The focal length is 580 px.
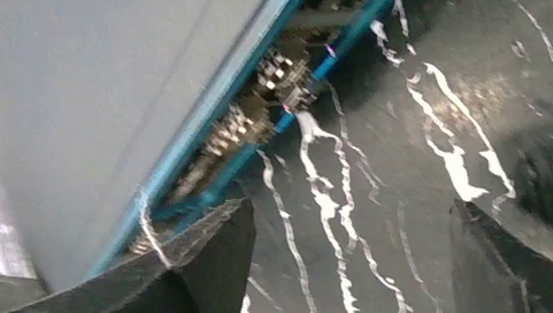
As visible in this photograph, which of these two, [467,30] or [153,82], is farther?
[153,82]

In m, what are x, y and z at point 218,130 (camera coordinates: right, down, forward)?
(-0.018, -0.008, 0.194)

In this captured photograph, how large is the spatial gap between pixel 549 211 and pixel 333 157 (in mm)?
84

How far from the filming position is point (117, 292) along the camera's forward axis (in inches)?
3.53

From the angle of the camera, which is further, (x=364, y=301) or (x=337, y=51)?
(x=364, y=301)

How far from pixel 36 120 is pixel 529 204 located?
0.914ft

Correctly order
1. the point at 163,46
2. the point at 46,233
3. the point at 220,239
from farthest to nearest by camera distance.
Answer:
the point at 46,233
the point at 163,46
the point at 220,239

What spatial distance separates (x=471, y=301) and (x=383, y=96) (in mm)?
84

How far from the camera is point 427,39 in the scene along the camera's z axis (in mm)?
159

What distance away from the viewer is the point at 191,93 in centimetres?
18.6

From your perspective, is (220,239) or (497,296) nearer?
(497,296)

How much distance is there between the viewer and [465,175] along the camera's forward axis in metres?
0.158

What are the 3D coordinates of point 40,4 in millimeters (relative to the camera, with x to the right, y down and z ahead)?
(-108, -71, 292)

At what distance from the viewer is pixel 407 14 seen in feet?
0.537

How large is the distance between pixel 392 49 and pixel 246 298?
15.4 cm

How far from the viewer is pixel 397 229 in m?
0.185

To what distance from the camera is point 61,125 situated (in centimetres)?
30.6

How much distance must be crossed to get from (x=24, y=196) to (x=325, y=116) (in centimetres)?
26.8

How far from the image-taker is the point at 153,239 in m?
0.273

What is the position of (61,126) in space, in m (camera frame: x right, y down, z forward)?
(-0.104, -0.015, 0.307)

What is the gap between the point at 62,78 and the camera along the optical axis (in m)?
0.288

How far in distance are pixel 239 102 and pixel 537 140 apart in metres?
0.089

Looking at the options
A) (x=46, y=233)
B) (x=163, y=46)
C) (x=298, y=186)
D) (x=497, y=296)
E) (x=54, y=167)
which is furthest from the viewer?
(x=46, y=233)
